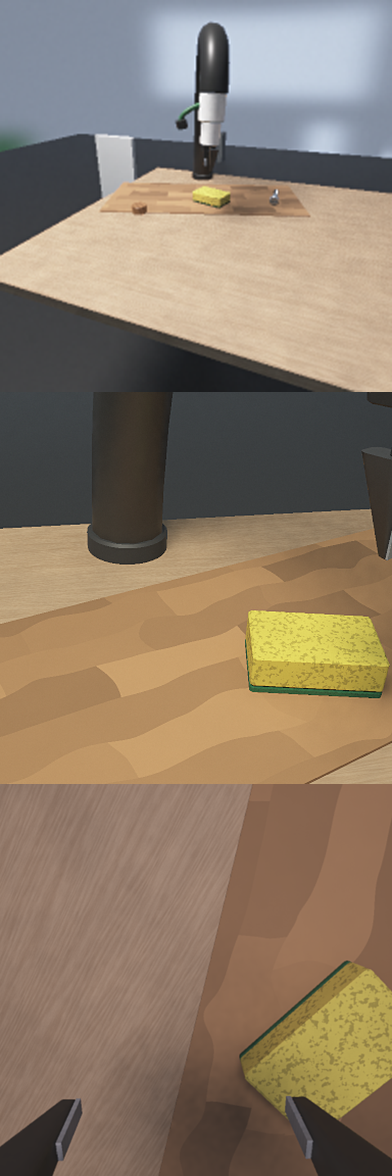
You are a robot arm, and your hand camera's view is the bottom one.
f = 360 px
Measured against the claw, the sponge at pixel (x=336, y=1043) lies right.
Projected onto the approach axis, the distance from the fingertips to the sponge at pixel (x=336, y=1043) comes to 11 centimetres.
